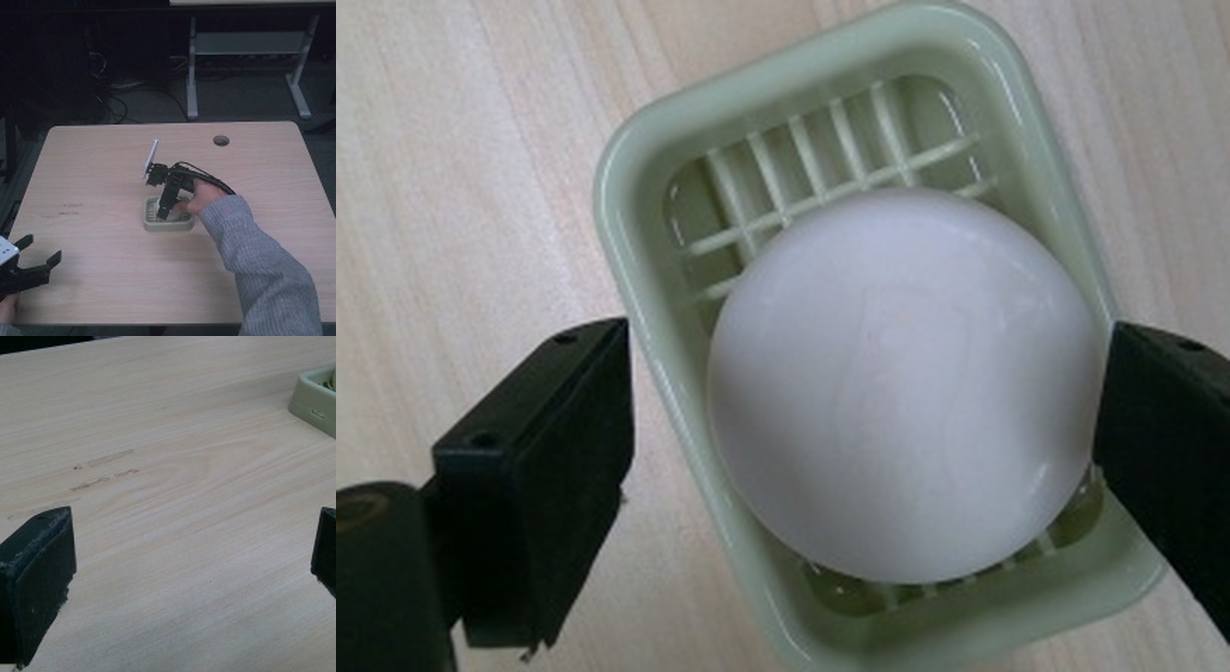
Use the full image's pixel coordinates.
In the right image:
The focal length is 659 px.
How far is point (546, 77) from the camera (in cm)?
15.3
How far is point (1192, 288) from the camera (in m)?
0.15
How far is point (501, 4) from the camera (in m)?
0.15
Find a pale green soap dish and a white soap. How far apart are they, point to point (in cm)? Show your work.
Pale green soap dish: pixel (642, 250), depth ≈ 12.3 cm
White soap: pixel (898, 401), depth ≈ 10.1 cm
Offset across the image ≈ 5.1 cm
Depth offset = 12.3 − 10.1 = 2.2 cm
Distance = √(offset across the image² + depth offset²) = √(5.1² + 2.2²) = 5.6 cm
